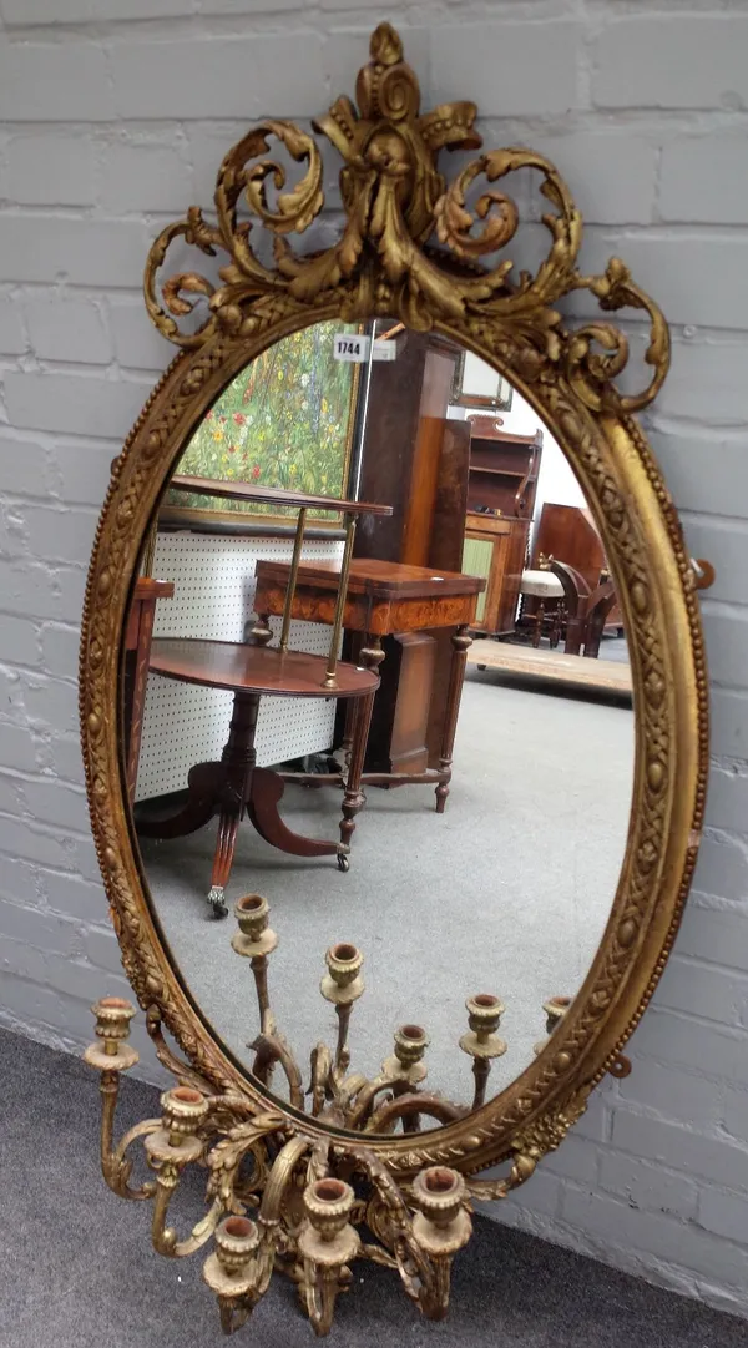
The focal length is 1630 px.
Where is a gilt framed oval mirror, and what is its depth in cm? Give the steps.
Location: (383, 695)
Opposite edges: (327, 1327), (393, 34)
Apparent size = √((393 − 327)² + (1327 − 34)²) = 1295 px
True size ≈ 120.0 cm
Depth = focal length × true size / apparent size = 1630 × 120.0 / 1295 = 151.0 cm
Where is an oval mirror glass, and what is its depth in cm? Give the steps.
Location: (393, 760)
Opposite edges: (365, 328), (393, 1130)
Apparent size = √((393 − 365)² + (1130 − 328)²) = 802 px
True size ≈ 75.6 cm
Depth = focal length × true size / apparent size = 1630 × 75.6 / 802 = 153.7 cm
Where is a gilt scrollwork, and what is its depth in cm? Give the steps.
Location: (400, 237)
Opposite edges: (190, 210), (655, 306)
Apparent size = √((655 − 190)² + (306 − 210)²) = 475 px
True size ≈ 41.5 cm
Depth = focal length × true size / apparent size = 1630 × 41.5 / 475 = 142.4 cm
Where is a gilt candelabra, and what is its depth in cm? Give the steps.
Location: (296, 1165)
Opposite edges: (101, 1092), (501, 1193)
Apparent size = √((501 − 101)² + (1193 − 1092)²) = 413 px
True size ≈ 38.1 cm
Depth = focal length × true size / apparent size = 1630 × 38.1 / 413 = 150.4 cm
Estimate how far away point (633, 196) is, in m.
1.402
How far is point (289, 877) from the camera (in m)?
1.580
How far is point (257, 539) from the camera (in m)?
1.561
